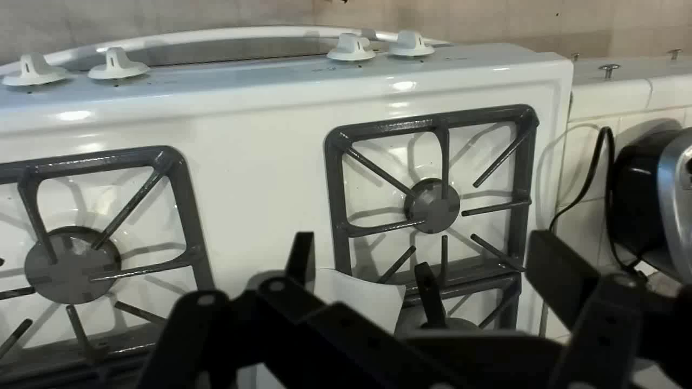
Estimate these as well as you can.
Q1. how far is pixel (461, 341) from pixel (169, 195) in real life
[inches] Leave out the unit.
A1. 15.5

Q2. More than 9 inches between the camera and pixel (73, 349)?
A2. Yes

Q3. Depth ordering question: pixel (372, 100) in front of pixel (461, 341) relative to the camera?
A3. No

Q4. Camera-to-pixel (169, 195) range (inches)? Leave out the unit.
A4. 16.6

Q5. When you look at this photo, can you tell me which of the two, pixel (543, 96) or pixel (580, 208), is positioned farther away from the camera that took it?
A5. pixel (580, 208)

